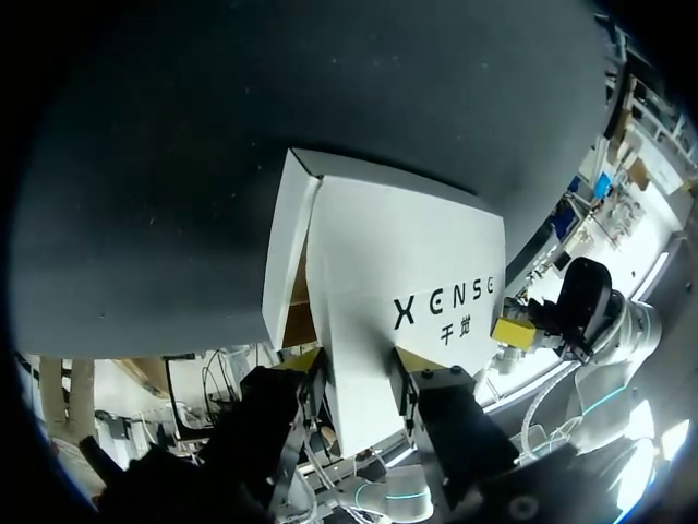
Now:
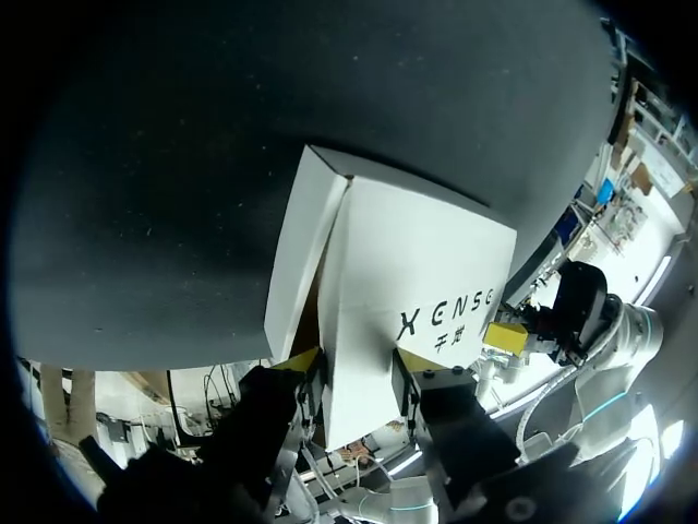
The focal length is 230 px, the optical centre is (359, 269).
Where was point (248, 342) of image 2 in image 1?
[246, 322]
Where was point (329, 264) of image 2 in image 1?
[312, 246]
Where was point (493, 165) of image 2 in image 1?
[476, 156]
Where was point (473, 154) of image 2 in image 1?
[455, 146]
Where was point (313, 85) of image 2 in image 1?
[298, 90]
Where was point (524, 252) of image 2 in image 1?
[516, 241]
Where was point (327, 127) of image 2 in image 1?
[312, 126]
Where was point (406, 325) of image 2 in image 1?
moved
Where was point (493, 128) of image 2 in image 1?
[474, 121]
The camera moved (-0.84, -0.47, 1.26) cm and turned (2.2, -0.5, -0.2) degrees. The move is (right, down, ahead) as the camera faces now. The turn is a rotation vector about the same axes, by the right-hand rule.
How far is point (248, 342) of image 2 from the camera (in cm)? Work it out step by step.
Same point in image 1: (246, 322)
Lens distortion: too large to triangulate
Depth ≈ 17.7 cm
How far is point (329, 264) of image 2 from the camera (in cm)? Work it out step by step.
Same point in image 1: (312, 246)
Lens distortion: small
Without the rotation = (312, 246) rotated by (-2.2, 0.5, 0.2) degrees = (314, 255)
Parallax in x = 314 - 329 = -15 px
Pixels from centre = 314 - 359 = -45 px
Depth = (focal length · move right - pixels from centre · move ahead) / parallax = (230 · (-0.84) - (-45) · 1.26) / (-15) = (-193.2 - (-56.7)) / (-15) = -136.5 / (-15) = 9.1 cm
